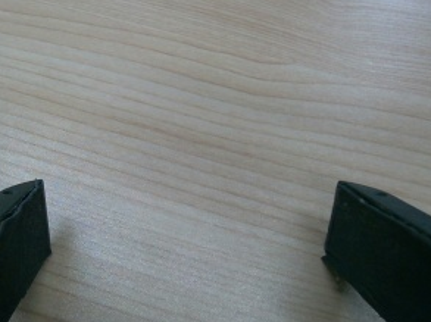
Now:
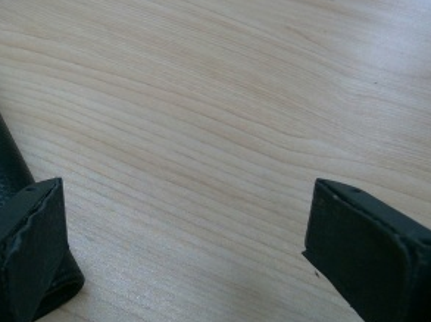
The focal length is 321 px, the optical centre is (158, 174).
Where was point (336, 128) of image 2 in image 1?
[319, 48]
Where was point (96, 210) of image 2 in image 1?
[27, 177]
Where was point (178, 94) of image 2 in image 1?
[126, 31]
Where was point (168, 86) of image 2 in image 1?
[114, 22]
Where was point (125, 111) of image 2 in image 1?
[62, 57]
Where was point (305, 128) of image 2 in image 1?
[281, 53]
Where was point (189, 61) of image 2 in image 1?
out of view
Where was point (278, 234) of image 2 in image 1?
[251, 180]
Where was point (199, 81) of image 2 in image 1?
[151, 13]
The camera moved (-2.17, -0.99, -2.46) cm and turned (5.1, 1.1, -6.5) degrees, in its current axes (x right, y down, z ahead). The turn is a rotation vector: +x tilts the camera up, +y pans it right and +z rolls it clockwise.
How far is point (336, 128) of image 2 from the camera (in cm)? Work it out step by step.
Same point in image 1: (319, 48)
Lens distortion: small
Without the rotation = (319, 48) rotated by (-5.1, -1.1, 6.5) degrees = (318, 99)
Disparity in y = 99 − 128 = -29 px
Pixels from centre = 99 − 174 = -75 px
Depth = (focal length × move down − pixels from centre × move ahead) ÷ disparity = (321 × (-0.99) − (-75) × (-2.46)) ÷ (-29) = (-317.79 − 184.5) ÷ (-29) = -502.29 ÷ (-29) = 17.3 cm
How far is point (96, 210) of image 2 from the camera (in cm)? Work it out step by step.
Same point in image 1: (27, 177)
Lens distortion: small
Without the rotation = (27, 177) rotated by (-5.1, -1.1, 6.5) degrees = (18, 190)
Disparity in x = 18 − 96 = -78 px
Pixels from centre = 18 − 158 = -140 px
Depth = (focal length × move right − pixels from centre × move ahead) ÷ disparity = (321 × (-2.17) − (-140) × (-2.46)) ÷ (-78) = (-696.57 − 344.4) ÷ (-78) = -1040.97 ÷ (-78) = 13.3 cm
